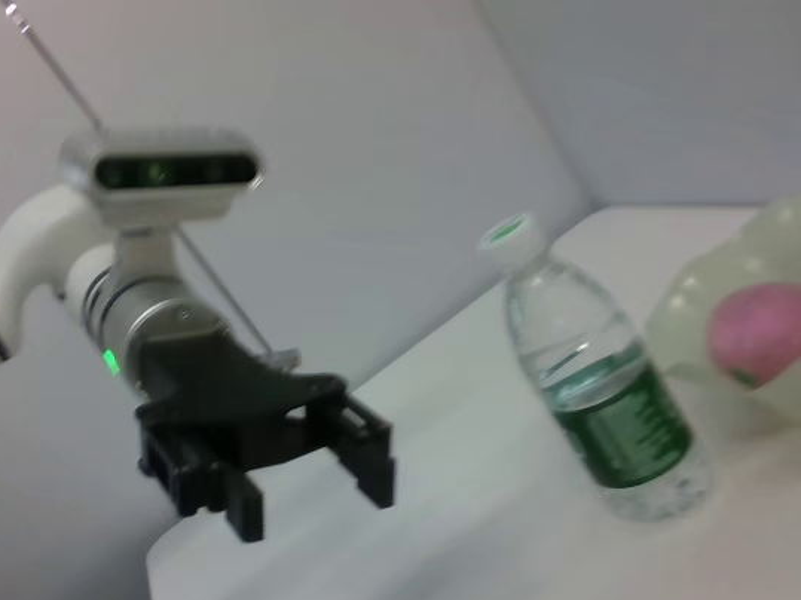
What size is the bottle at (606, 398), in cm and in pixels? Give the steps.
Physical size ≈ 18.1 cm
Opposite edges: (505, 221), (674, 517)
Size in the image = sqrt((674 - 505)^2 + (517 - 221)^2) = 341 px
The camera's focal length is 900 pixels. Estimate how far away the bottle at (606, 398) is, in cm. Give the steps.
Distance from the camera = focal length * physical size / size in the image = 900 * 18.1 / 341 = 47.8 cm
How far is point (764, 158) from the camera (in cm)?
70.0
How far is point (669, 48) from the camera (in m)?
0.711
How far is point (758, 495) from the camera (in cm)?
46.1
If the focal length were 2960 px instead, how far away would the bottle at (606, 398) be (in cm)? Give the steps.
Distance from the camera = focal length * physical size / size in the image = 2960 * 18.1 / 341 = 157.1 cm
